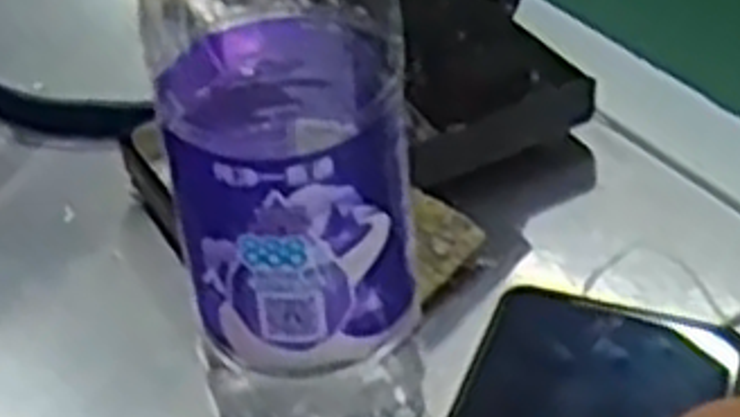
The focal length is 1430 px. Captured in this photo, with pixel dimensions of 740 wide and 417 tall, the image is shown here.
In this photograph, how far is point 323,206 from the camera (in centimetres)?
34.8

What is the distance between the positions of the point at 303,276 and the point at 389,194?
0.099 feet

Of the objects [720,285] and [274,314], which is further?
[720,285]

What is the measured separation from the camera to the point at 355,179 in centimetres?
34.9

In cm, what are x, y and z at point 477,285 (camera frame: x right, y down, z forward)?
(3.7, 2.6, 50.1)

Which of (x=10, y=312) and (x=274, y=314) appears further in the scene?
(x=10, y=312)

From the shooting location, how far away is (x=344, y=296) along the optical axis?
37.0cm

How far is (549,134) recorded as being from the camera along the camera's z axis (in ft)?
1.802

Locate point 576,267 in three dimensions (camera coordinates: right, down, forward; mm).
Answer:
(71, 20, 499)

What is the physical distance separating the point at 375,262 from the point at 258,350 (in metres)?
0.040

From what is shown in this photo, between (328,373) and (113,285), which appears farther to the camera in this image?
(113,285)

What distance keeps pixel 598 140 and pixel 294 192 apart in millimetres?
249

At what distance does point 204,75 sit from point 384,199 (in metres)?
0.060

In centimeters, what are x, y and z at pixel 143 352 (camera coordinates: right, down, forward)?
(-7.7, 4.9, 48.6)

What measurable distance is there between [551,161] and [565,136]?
0.036 feet

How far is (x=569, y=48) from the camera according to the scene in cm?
55.1

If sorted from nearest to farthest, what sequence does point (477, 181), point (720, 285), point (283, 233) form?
point (283, 233), point (720, 285), point (477, 181)

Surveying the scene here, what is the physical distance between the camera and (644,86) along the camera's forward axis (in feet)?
1.870

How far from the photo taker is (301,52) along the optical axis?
391 mm

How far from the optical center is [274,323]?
0.371 metres

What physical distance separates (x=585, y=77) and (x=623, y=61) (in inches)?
1.10

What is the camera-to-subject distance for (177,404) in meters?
0.465

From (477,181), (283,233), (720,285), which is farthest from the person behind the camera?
(477,181)
